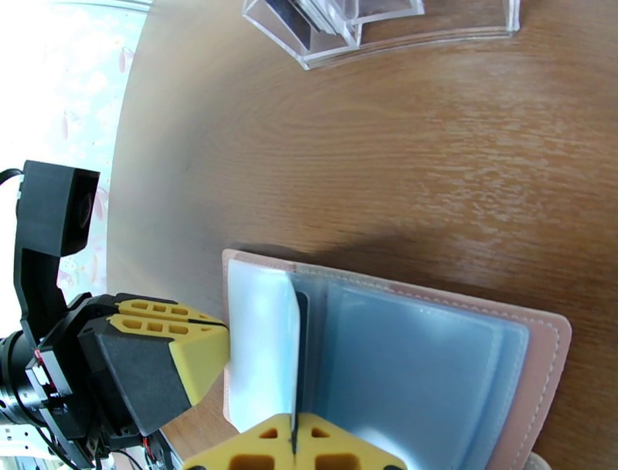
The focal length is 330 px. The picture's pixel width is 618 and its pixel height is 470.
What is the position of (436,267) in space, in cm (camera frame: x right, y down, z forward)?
(3.9, 0.4, 9.1)

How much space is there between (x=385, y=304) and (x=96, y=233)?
0.626 metres

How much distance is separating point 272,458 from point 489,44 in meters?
0.128

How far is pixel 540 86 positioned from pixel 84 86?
2.312 ft

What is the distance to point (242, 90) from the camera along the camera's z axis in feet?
0.540

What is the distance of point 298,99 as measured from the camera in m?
0.131

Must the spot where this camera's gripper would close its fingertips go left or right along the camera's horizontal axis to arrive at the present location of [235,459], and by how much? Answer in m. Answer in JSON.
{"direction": "left", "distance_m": 0.019}

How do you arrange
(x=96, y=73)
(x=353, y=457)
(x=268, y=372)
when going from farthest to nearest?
1. (x=96, y=73)
2. (x=268, y=372)
3. (x=353, y=457)

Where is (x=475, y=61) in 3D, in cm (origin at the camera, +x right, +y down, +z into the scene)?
(5.2, -5.9, 7.4)

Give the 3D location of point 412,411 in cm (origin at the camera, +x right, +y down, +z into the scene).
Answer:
(3.5, 5.1, 9.2)

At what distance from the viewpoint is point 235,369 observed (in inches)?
6.50

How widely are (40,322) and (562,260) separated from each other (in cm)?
20.1

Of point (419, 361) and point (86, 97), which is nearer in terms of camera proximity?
point (419, 361)

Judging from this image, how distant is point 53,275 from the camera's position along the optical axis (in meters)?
0.122

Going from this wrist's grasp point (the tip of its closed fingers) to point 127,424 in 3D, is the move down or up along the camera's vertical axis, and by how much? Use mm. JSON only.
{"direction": "down", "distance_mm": 38}

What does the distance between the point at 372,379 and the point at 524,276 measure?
0.060 meters

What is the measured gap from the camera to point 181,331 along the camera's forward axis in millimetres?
139

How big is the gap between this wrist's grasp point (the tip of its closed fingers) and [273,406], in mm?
56

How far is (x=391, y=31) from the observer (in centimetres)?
9.3

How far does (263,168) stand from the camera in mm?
150

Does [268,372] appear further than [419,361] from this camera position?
Yes

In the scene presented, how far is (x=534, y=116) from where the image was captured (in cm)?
6.4

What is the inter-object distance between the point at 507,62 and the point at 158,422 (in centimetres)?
20.1

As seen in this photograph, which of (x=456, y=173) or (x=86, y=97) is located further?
(x=86, y=97)

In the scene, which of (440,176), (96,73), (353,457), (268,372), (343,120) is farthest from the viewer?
(96,73)

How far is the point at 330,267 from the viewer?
12.1 cm

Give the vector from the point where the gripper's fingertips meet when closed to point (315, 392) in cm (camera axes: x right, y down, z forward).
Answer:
(0.2, 0.6, 3.3)
